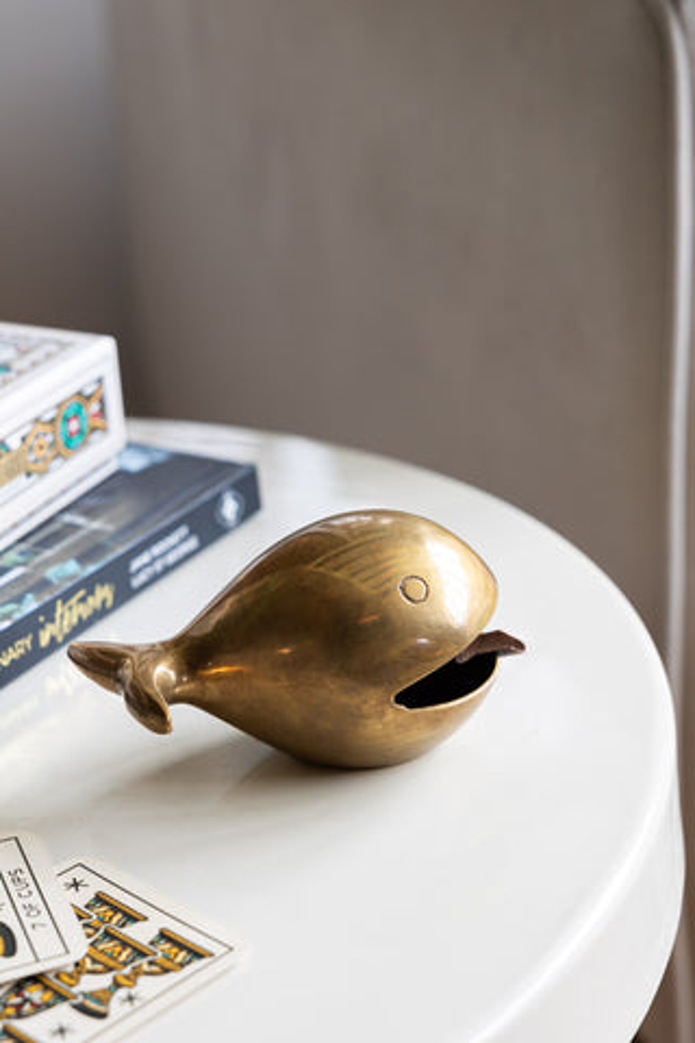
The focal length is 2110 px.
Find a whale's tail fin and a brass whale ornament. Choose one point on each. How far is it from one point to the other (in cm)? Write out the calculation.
Whale's tail fin: pixel (124, 679), depth ~ 85.5 cm
Brass whale ornament: pixel (329, 646), depth ~ 83.2 cm
Gap across the image ~ 8.4 cm
Depth gap = 85.5 - 83.2 = 2.3 cm
Distance = sqrt(gap across the image**2 + depth gap**2) = sqrt(8.4**2 + 2.3**2) = 8.7 cm
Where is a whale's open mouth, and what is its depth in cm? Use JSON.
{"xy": [461, 672], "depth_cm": 90.3}
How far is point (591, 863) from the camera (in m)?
0.818
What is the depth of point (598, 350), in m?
1.294
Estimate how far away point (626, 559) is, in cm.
131.6
